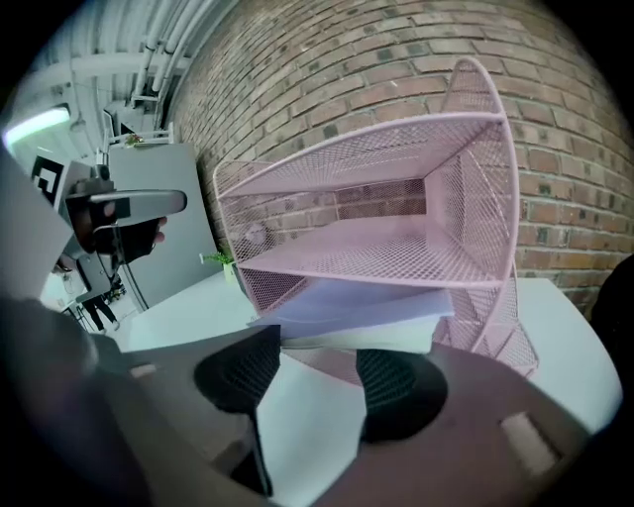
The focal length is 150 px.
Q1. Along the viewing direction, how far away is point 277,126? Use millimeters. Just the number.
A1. 401

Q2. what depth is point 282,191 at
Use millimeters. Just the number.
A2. 213

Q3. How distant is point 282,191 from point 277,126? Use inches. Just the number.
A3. 15.3

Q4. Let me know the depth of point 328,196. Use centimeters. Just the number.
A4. 41.4

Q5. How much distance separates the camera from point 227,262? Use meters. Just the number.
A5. 0.498

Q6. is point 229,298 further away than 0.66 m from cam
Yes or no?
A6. No

